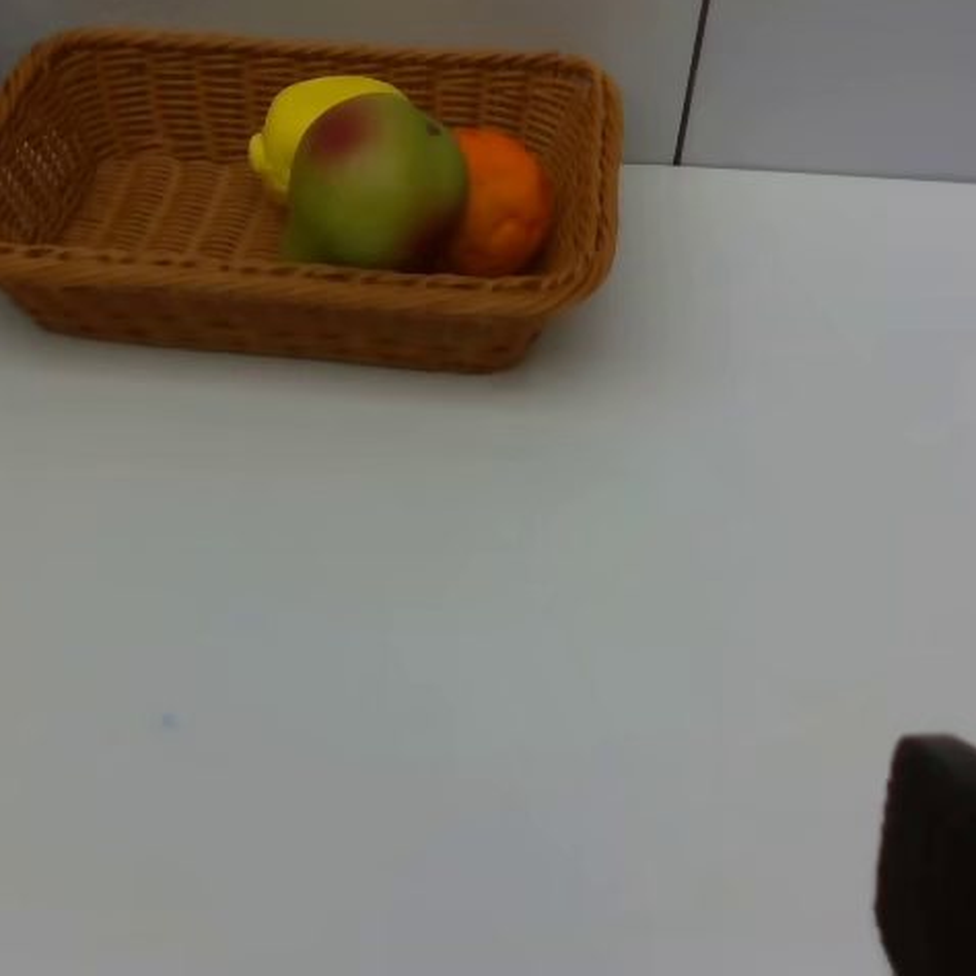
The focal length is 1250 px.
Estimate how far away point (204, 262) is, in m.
0.54
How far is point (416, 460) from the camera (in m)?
0.54
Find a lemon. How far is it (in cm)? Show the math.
Location: (309, 108)
Endpoints: (253, 165), (359, 77)
Span in the image = sqrt((359 - 253)^2 + (165 - 77)^2) = 138 px
Physical span ≈ 6.7 cm
Depth = focal length * physical span / span in the image = 1250 * 6.7 / 138 = 60.7 cm
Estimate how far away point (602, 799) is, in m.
0.43
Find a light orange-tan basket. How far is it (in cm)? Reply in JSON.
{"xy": [258, 316], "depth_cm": 55.3}
